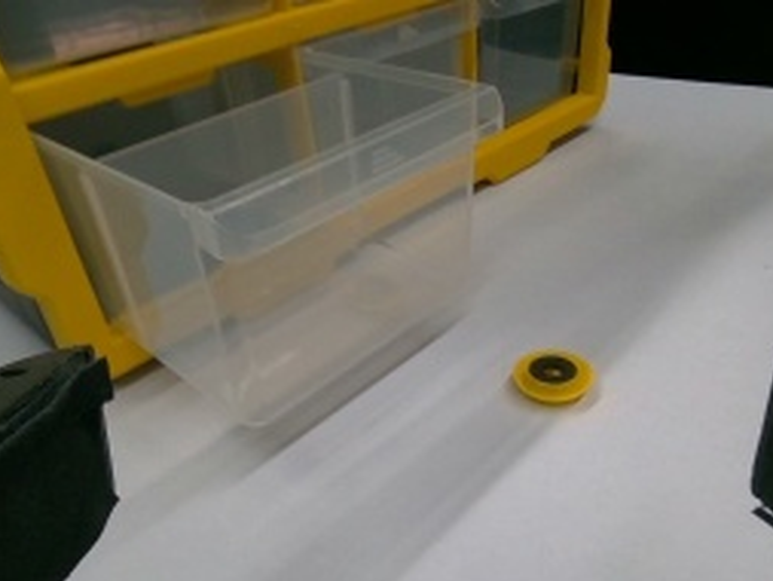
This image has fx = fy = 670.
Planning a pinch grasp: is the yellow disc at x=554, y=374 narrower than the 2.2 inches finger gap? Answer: Yes
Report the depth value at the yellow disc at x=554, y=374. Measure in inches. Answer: Maybe 9.9 inches.
